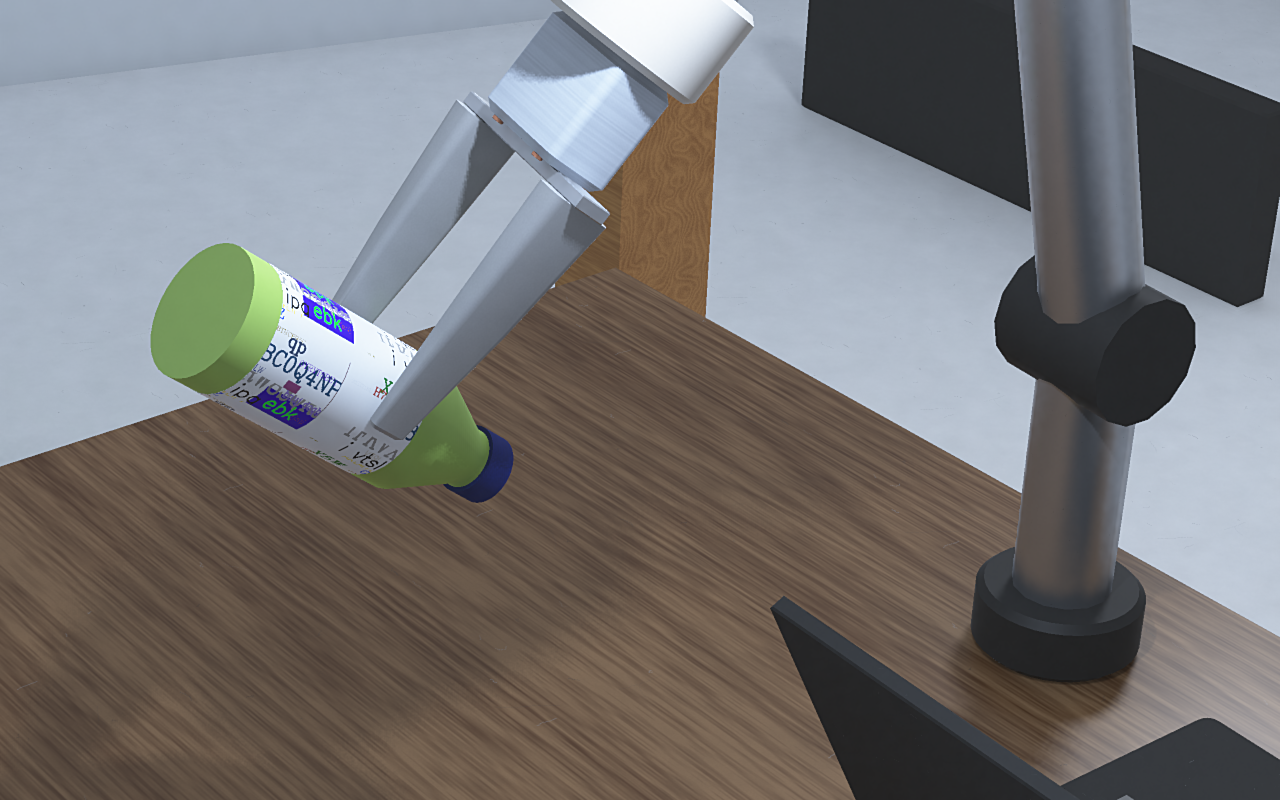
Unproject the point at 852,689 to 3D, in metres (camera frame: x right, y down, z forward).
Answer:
(0.086, 0.117, 1.110)

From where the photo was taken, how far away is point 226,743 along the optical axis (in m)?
1.333

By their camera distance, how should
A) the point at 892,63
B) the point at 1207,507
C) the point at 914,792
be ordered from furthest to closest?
the point at 892,63, the point at 1207,507, the point at 914,792

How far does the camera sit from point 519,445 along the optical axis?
1605 mm

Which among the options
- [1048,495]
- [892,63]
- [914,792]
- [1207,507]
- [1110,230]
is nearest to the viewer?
[914,792]

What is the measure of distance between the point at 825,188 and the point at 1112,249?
279.3 centimetres

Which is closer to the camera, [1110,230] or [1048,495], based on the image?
[1110,230]

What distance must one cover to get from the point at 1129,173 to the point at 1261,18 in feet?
12.043

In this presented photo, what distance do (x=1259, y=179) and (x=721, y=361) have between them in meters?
2.143

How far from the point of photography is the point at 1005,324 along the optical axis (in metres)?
1.361

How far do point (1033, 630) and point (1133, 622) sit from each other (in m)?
0.054

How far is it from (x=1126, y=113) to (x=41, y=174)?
296.7cm

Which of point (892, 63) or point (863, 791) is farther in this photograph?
point (892, 63)

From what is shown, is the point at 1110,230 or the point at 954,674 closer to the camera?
the point at 1110,230

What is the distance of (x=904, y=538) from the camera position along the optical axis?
152.9 cm

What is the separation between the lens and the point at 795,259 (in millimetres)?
3861

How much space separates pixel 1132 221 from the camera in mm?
1302

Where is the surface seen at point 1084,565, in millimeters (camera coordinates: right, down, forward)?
(226, 84, 1394)

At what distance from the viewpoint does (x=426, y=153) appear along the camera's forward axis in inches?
43.59

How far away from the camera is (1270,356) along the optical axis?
3.653 metres

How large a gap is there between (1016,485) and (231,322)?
2375 millimetres

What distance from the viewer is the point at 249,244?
383.3 centimetres

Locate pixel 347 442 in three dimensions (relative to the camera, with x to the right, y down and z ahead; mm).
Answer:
(-115, 17, 1078)
